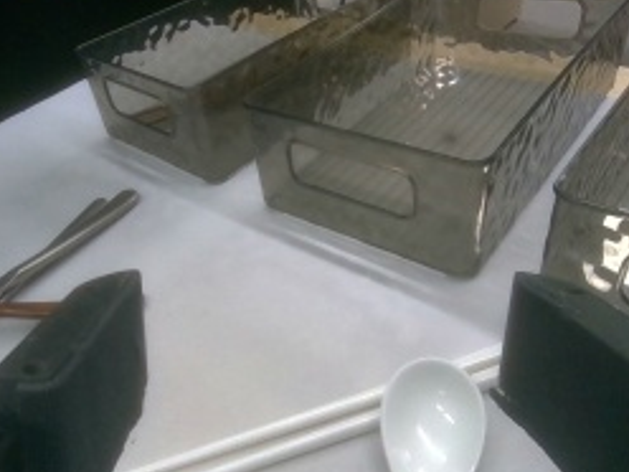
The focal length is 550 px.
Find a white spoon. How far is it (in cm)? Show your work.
Pixel: (432, 399)
Endpoints: (389, 464), (475, 464)
Size in pixels = 475 - 389 = 86 px
Real size: about 3.4 cm
Distance from the camera = focal length * real size / size in pixels = 550 * 3.4 / 86 = 21.7 cm
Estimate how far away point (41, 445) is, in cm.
6.5
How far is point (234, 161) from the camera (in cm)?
41.1
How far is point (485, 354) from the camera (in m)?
0.266
